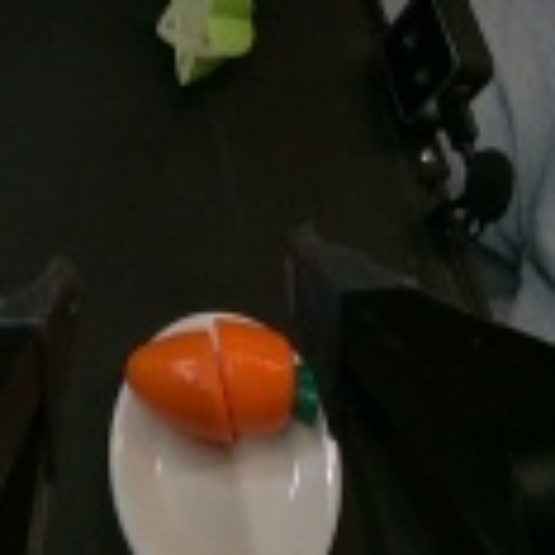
(1) Locate the carrot and estimate the distance from the camera (millimeters).
Solution: (220,381), 250 millimetres
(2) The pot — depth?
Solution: The camera can't see the pot from here.
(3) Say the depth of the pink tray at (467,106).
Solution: I don't see any pink tray in this image.
(4) Say the depth of the surface at (163,467).
Solution: 259 millimetres.
(5) Find the starfruit and give the pixel.
Solution: (211,16)
(6) Give a pixel on a white plate, and its distance along the optical axis in millimeters.
Solution: (220,528), 259 millimetres
